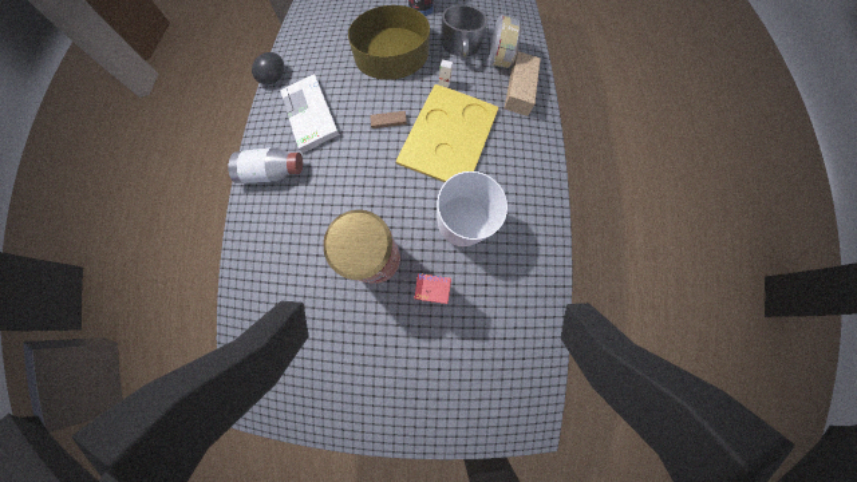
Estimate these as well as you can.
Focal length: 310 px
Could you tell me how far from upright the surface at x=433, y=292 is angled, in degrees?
90
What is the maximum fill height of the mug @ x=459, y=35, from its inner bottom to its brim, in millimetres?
59
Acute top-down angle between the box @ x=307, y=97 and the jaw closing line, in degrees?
64
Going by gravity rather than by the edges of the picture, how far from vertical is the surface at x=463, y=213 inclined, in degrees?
90
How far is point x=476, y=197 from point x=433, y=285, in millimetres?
148
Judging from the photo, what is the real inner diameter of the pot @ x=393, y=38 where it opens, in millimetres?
124
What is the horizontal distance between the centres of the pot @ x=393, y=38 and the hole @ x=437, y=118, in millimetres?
160
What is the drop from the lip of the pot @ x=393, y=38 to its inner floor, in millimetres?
54
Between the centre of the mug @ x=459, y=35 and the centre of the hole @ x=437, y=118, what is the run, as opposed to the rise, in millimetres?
170
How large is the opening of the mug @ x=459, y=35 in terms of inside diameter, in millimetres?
64
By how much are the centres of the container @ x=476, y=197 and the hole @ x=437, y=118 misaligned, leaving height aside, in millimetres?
154
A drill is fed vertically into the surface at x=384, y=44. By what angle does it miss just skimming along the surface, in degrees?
90
